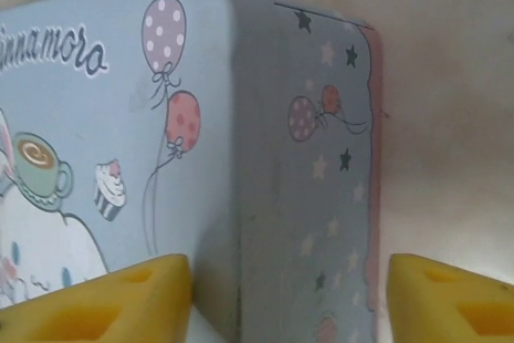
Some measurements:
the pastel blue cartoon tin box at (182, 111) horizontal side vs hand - Left
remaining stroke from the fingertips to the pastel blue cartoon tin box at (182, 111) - 0.015 m
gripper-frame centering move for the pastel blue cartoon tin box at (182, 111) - Left by 0.023 m, up by 0.032 m
